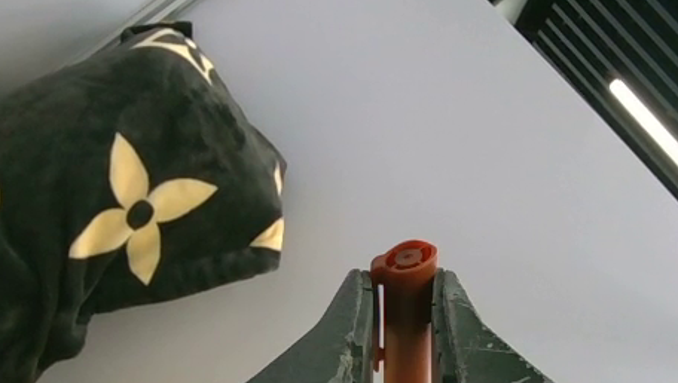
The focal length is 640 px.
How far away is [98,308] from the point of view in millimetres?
755

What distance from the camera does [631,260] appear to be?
87.3 cm

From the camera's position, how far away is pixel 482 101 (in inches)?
36.58

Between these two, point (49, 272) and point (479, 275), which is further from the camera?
point (479, 275)

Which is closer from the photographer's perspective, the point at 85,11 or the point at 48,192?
the point at 48,192

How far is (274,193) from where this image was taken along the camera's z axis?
0.81 metres

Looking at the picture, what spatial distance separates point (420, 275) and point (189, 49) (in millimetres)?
788

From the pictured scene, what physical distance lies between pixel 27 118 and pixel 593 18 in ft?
8.99

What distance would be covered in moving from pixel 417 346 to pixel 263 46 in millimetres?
860

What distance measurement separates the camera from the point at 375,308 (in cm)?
12.9

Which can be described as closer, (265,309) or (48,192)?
(48,192)

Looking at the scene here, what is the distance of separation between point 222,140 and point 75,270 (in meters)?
0.21

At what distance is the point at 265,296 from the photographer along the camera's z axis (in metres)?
0.90

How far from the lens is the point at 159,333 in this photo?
2.961ft

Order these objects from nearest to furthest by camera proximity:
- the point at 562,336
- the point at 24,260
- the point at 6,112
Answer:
the point at 24,260 < the point at 6,112 < the point at 562,336

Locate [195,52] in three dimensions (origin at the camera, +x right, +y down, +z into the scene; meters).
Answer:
(-0.187, -0.184, 0.877)

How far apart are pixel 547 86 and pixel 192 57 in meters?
0.50

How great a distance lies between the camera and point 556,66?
332.2 centimetres

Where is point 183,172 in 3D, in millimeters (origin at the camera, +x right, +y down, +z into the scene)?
(-174, -21, 752)

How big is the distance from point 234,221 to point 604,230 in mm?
513

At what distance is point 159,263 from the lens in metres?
0.76

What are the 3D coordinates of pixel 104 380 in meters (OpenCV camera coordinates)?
(-0.314, 0.257, 0.897)

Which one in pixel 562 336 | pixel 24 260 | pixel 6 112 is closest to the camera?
pixel 24 260
